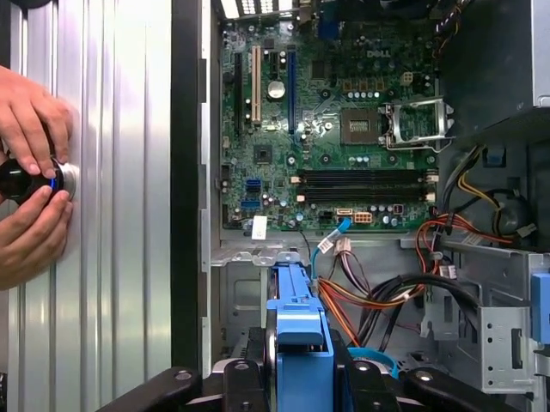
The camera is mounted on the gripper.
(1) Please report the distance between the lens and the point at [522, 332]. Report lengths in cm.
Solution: Measured from the camera, the point at [522, 332] is 23.5 cm away.
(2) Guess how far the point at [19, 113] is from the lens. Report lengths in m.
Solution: Along the camera's viewing axis, the point at [19, 113] is 0.373 m out.
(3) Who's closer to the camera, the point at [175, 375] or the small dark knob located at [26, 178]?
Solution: Between the point at [175, 375] and the small dark knob located at [26, 178], the one that comes first in depth is the point at [175, 375].
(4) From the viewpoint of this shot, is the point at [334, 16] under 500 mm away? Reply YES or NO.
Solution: YES.
